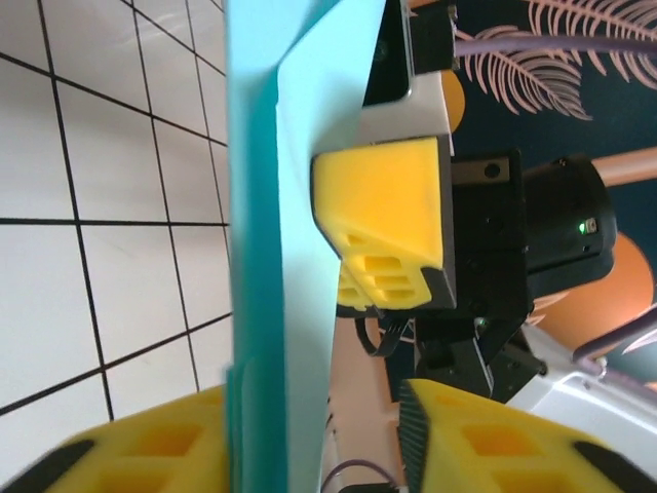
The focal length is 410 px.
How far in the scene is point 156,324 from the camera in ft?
1.09

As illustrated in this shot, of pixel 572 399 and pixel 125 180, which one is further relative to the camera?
pixel 125 180

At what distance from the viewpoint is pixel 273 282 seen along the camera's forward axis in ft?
0.25

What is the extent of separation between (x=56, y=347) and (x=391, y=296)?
0.731 feet

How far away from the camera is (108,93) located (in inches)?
12.58

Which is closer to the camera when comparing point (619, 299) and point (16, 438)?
point (16, 438)

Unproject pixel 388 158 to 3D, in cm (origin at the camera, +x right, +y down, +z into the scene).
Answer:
(1.5, -2.2, 9.7)

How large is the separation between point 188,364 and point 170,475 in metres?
0.33

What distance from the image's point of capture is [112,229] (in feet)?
0.99

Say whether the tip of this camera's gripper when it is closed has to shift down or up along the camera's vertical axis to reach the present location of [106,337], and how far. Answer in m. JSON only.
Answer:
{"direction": "down", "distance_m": 0.027}

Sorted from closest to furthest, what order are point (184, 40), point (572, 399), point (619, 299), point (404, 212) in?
point (404, 212) → point (572, 399) → point (184, 40) → point (619, 299)

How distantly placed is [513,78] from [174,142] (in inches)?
21.42

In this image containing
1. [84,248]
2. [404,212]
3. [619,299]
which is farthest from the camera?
[619,299]

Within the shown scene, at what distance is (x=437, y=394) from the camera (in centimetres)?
8.0

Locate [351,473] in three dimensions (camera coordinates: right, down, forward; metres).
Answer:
(0.046, 0.410, 0.736)

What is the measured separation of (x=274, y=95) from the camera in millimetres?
75

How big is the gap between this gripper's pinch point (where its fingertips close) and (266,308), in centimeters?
3.2

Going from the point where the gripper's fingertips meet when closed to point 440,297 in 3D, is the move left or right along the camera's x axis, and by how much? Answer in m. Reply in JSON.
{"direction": "right", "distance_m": 0.033}

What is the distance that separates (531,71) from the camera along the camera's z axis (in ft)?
2.11

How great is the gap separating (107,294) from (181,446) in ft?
0.83

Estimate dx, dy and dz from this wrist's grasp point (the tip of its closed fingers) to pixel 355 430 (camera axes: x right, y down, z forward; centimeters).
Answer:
(5.1, 29.5, 63.9)

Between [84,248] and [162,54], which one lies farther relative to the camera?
[162,54]

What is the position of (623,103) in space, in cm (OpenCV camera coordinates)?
(44.8, -21.9, 60.6)

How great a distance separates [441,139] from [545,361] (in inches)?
8.61

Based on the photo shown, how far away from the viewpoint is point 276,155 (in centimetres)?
7.5

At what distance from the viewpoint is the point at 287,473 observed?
7.6cm
